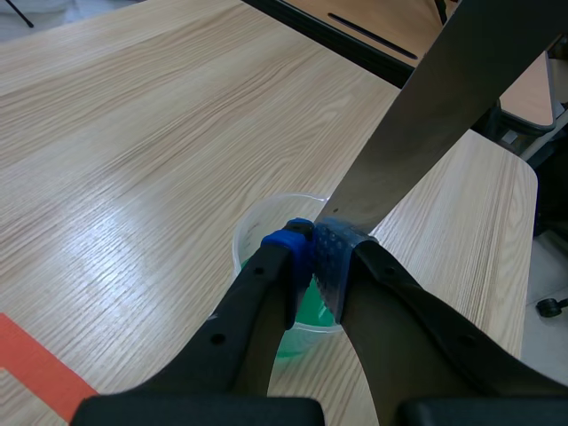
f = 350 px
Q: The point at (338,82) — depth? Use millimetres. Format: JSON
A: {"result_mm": 491}
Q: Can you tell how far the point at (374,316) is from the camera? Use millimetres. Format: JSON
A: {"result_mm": 91}
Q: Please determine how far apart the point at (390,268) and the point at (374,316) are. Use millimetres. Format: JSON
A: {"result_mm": 13}
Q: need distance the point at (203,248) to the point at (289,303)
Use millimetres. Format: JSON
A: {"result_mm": 190}
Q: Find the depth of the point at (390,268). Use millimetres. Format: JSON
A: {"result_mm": 93}
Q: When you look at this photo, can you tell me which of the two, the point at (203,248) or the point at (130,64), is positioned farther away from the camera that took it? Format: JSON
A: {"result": "point at (130,64)"}
